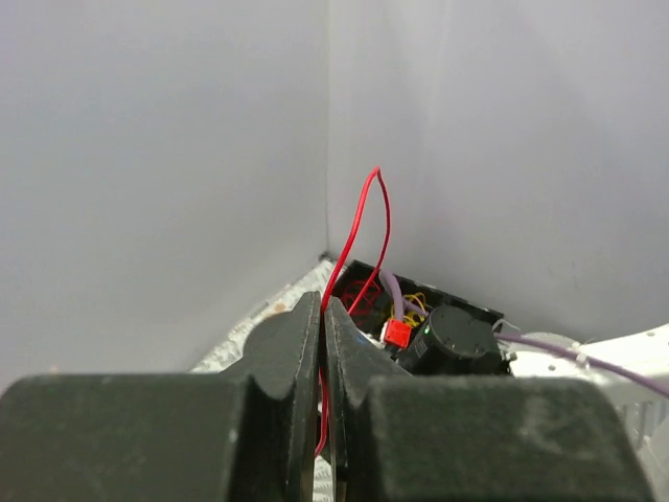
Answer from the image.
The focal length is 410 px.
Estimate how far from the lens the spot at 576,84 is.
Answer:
636 mm
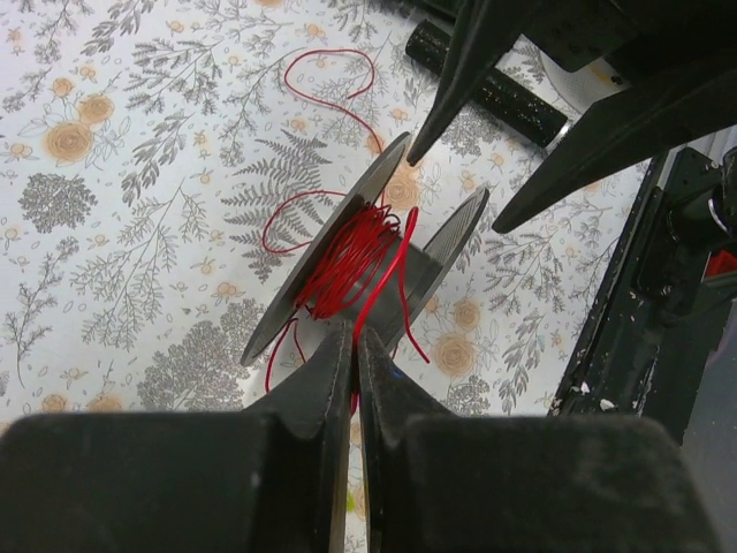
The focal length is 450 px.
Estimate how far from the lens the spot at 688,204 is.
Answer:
474 mm
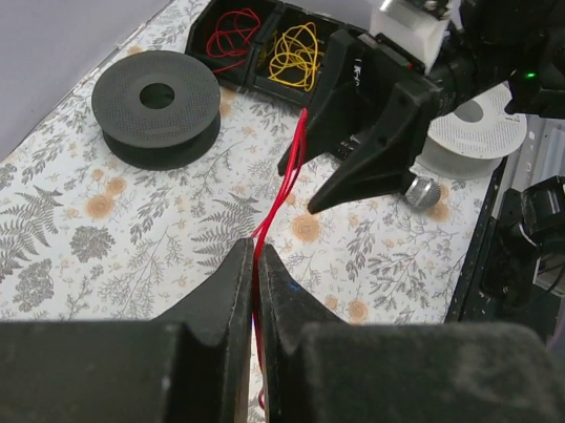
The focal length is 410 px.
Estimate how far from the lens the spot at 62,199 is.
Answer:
604 mm
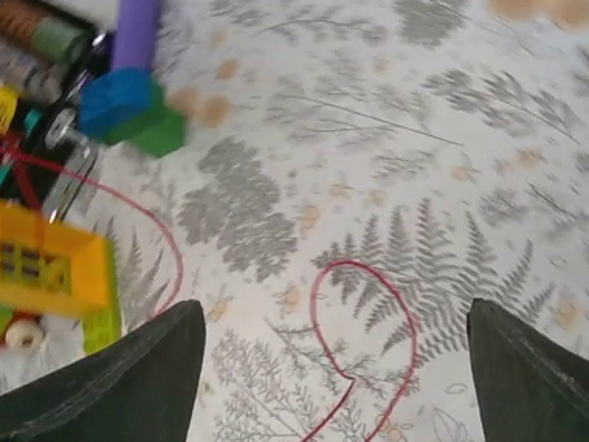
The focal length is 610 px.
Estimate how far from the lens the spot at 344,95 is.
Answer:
445 mm
